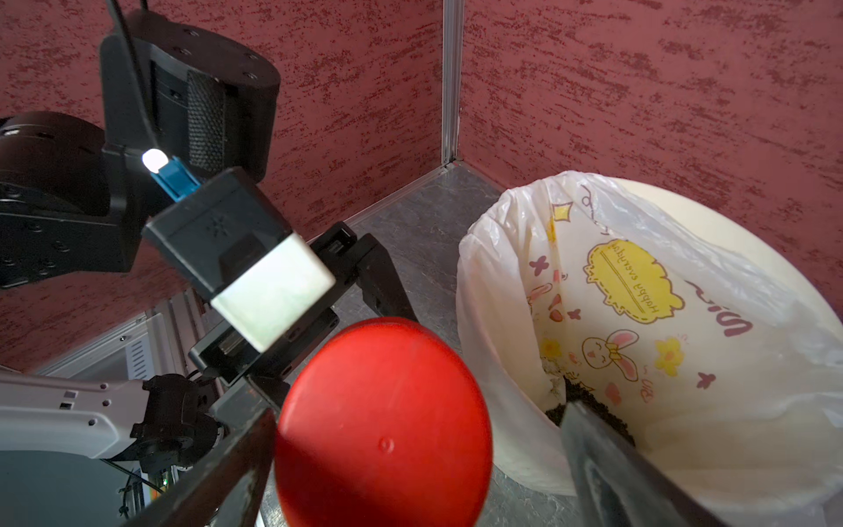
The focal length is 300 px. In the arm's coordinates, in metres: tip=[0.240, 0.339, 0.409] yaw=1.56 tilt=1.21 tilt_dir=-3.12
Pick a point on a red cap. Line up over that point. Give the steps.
Red cap: at (384, 445)
Spot straight below the gripper: (418, 426)
Gap right in the picture ≈ -0.009 m
Gap up in the picture ≈ -0.007 m
Picture right, in the arm's axes = (cos(yaw), sin(yaw)) = (cos(1.56), sin(1.56)) = (0.011, 1.000)
Picture up, in the arm's axes = (-sin(yaw), cos(yaw)) = (-1.000, 0.011)
Move = gap right * picture right + gap up * picture up = -0.009 * (0.011, 1.000) + (-0.007) * (-1.000, 0.011) = (0.007, -0.009) m
New position = tip + move = (0.240, 0.339) + (0.007, -0.009) = (0.247, 0.330) m
Distance to move = sqrt(0.007^2 + (-0.009)^2) = 0.011 m
Lined up before moving (within 0.02 m)? 0.011 < 0.02, so yes
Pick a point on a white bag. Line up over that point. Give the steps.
White bag: at (595, 295)
Spot straight below the gripper: (418, 426)
Gap right in the picture ≈ 0.189 m
Gap up in the picture ≈ 0.175 m
Picture right, in the arm's axes = (cos(yaw), sin(yaw)) = (cos(1.56), sin(1.56)) = (0.011, 1.000)
Picture up, in the arm's axes = (-sin(yaw), cos(yaw)) = (-1.000, 0.011)
Move = gap right * picture right + gap up * picture up = 0.189 * (0.011, 1.000) + 0.175 * (-1.000, 0.011) = (-0.173, 0.191) m
New position = tip + move = (0.240, 0.339) + (-0.173, 0.191) = (0.067, 0.530) m
Distance to move = sqrt((-0.173)^2 + 0.191^2) = 0.258 m
Lined up before moving (within 0.02 m)? 0.258 >= 0.02, so no
